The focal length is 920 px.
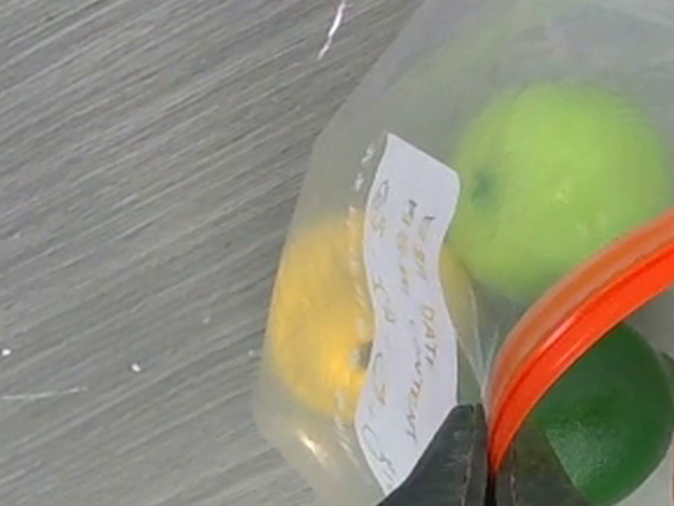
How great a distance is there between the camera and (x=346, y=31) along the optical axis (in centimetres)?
37.3

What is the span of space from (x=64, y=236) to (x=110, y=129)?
48 mm

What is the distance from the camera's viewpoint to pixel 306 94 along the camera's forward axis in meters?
0.38

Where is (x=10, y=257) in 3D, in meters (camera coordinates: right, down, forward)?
(-0.132, 0.003, 0.405)

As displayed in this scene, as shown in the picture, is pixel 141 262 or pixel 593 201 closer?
pixel 593 201

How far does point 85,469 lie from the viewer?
1.314 ft

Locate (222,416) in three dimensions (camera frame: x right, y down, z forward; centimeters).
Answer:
(-4.6, 6.8, 38.7)

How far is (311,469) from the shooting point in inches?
14.92

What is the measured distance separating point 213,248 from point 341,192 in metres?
0.06

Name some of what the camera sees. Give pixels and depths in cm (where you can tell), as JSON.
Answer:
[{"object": "green fruit", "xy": [560, 178]}, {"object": "worktop", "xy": [33, 38], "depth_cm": 40.1}]

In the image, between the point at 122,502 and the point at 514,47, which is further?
the point at 122,502

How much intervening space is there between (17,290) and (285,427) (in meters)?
0.12

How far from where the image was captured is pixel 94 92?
0.40 meters

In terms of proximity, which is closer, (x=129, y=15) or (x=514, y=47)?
(x=514, y=47)

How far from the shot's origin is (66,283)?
40.0cm

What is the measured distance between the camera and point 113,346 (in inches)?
15.61

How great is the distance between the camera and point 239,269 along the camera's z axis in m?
0.38

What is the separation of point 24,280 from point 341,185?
138 millimetres
